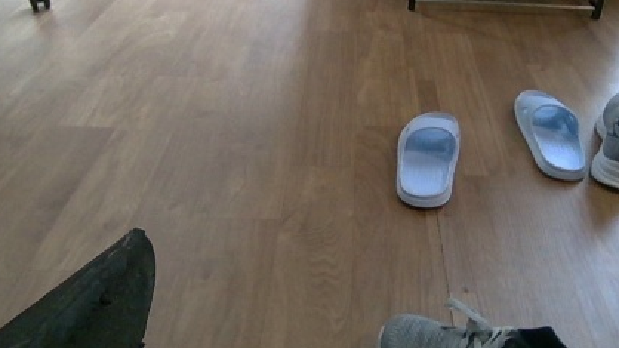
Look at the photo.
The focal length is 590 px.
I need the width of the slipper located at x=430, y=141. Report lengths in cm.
About 9.0 cm
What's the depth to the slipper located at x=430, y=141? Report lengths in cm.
About 95.8 cm
